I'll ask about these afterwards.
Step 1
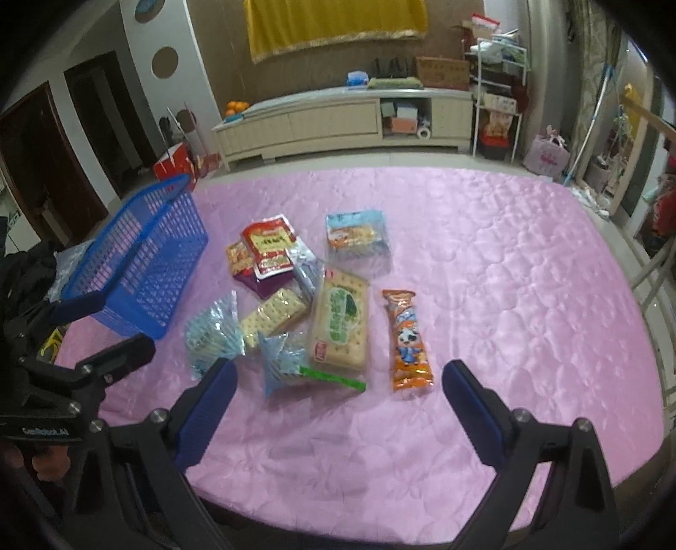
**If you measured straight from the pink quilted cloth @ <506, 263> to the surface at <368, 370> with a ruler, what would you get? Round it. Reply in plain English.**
Somewhere around 23 cm.

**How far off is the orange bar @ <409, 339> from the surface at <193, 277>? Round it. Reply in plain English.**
roughly 32 cm

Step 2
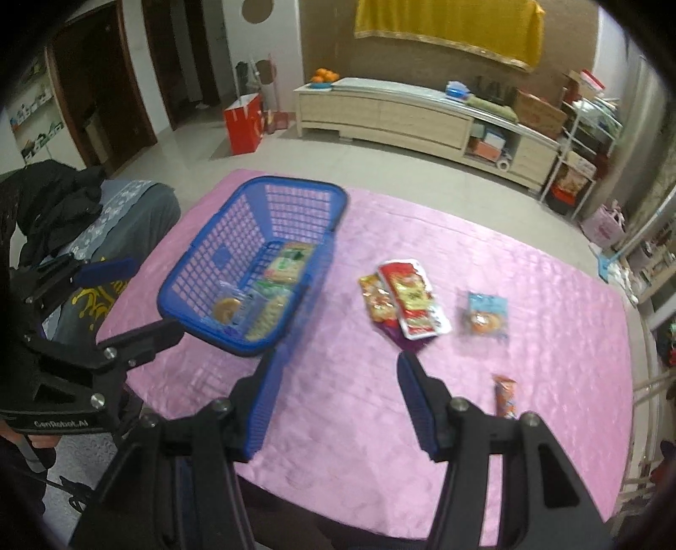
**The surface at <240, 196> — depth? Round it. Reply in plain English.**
Approximately 36 cm.

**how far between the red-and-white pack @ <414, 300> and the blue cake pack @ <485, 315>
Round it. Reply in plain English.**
Around 11 cm.

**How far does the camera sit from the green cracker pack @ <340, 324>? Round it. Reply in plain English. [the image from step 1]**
Roughly 24 cm.

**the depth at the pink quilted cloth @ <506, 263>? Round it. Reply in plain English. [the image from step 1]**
It's about 29 cm away.

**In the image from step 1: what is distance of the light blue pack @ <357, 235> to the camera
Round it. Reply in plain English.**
Its depth is about 31 cm.

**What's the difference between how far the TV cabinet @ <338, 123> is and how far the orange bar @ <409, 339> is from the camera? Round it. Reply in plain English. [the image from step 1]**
The TV cabinet @ <338, 123> sits 110 cm further back.

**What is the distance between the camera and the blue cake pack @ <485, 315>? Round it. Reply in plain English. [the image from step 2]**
Roughly 33 cm.

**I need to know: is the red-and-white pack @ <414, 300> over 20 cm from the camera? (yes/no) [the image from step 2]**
yes

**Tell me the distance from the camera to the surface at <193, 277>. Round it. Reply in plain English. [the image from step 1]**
I'd say 36 cm.

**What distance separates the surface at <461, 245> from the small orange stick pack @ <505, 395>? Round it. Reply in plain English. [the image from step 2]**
Best guess: 28 cm.

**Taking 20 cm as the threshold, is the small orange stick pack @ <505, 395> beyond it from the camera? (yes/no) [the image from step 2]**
yes

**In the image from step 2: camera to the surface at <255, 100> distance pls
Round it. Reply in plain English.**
It's 134 cm away.

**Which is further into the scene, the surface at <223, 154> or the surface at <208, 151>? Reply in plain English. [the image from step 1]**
The surface at <208, 151> is more distant.

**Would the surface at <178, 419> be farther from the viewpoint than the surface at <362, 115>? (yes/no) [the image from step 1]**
no

